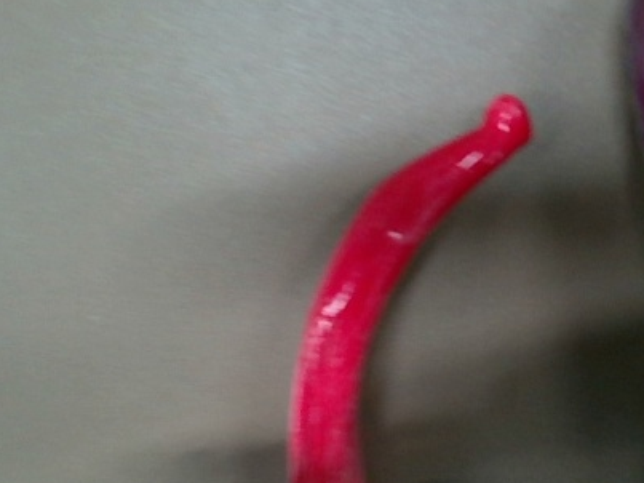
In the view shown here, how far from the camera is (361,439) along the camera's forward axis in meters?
0.17

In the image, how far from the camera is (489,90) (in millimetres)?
146

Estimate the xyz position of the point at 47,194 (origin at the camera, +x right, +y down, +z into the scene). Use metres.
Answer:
(-0.071, -0.012, 0.169)

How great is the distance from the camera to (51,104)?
0.16 m

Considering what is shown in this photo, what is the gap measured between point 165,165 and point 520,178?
0.09 m

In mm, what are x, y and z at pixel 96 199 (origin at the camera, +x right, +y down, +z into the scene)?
(-58, -11, 167)

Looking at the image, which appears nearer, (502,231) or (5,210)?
(502,231)

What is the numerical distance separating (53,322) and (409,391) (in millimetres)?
99

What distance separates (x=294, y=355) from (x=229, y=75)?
7.3 centimetres

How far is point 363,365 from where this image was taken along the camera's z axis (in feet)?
0.52

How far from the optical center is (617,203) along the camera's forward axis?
14.5cm

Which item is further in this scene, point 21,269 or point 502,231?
point 21,269

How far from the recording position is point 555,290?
0.15m

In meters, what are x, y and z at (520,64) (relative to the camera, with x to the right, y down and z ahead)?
(0.046, -0.041, 0.143)

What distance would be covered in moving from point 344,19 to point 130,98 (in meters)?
0.06

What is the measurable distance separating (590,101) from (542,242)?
0.04 metres

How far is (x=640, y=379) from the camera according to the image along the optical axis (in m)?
0.15

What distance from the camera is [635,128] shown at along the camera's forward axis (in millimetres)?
142

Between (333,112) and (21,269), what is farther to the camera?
(21,269)

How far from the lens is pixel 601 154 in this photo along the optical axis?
144 mm

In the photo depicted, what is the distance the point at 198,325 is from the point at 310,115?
0.206ft
